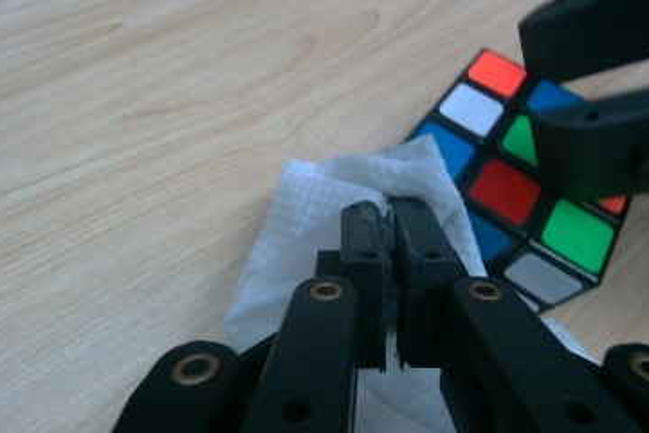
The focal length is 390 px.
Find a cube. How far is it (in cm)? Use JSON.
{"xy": [523, 193], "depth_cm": 9.5}
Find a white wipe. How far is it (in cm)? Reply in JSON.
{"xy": [325, 208], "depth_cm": 9.6}
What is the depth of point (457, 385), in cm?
6.9
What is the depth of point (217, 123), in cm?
16.8
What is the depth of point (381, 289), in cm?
7.1
